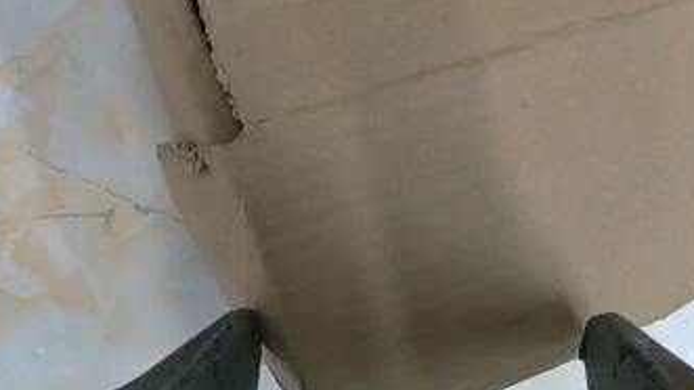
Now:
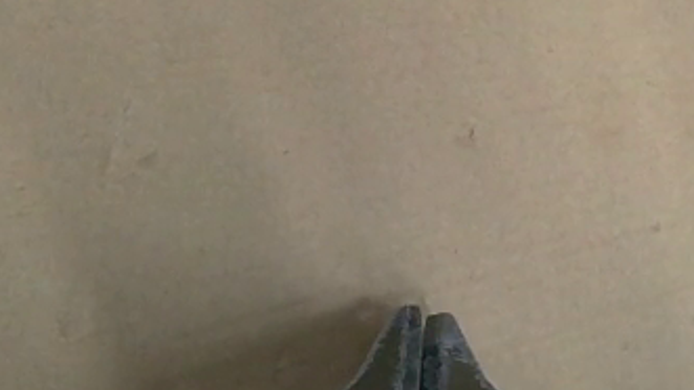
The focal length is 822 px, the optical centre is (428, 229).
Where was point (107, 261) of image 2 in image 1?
out of view
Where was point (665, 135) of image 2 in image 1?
out of view
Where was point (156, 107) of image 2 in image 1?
out of view
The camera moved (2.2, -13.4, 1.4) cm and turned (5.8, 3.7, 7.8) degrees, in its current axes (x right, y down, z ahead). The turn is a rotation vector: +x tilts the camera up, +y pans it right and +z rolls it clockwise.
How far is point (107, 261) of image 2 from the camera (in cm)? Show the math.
Match in image 1: out of view, so can't triangulate
Depth ≈ 13.7 cm
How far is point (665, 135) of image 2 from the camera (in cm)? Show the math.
Match in image 1: out of view, so can't triangulate
Depth ≈ 18.6 cm
